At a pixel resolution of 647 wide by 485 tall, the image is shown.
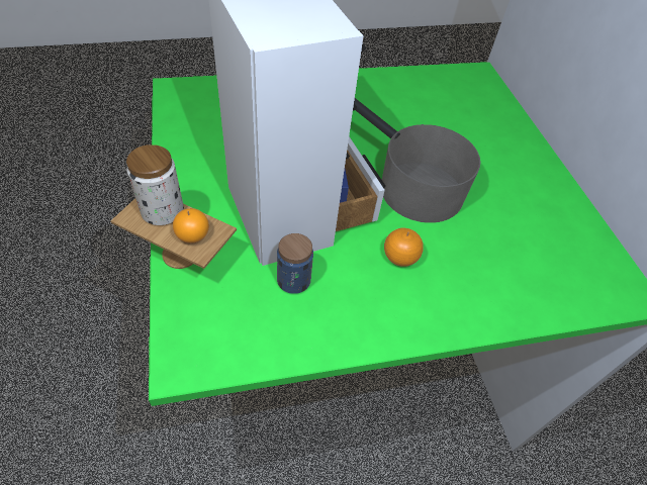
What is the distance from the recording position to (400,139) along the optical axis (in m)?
1.13

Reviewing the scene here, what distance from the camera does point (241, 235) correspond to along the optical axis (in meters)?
1.03

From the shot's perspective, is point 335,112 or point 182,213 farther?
point 182,213

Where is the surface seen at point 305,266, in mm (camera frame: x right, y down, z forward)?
(-32, 43, 890)

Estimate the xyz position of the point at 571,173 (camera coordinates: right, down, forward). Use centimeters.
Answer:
(61.6, -17.2, 123.2)

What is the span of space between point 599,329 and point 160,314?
84.4cm

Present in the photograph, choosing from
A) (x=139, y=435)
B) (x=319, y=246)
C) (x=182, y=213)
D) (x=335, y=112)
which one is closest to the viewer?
(x=335, y=112)

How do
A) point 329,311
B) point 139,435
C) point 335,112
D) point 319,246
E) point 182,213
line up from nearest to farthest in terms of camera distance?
point 335,112 → point 182,213 → point 329,311 → point 319,246 → point 139,435

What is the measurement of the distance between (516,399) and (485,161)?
0.83 meters

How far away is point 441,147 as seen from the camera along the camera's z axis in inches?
45.79

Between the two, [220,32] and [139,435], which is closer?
[220,32]

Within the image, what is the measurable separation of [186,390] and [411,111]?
3.036 ft

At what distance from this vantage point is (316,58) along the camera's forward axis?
674mm

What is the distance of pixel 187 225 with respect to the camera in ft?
2.80

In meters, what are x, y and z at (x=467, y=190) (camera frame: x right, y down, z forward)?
(0.307, -0.111, 1.059)

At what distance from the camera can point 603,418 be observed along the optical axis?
1760 millimetres

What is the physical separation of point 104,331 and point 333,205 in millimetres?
1280

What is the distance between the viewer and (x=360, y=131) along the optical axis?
127.8 centimetres

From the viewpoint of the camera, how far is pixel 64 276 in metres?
1.96

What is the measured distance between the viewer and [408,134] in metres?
1.14

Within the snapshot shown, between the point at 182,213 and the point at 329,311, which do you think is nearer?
the point at 182,213

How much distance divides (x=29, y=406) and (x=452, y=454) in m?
1.41

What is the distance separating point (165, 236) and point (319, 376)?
37.4cm
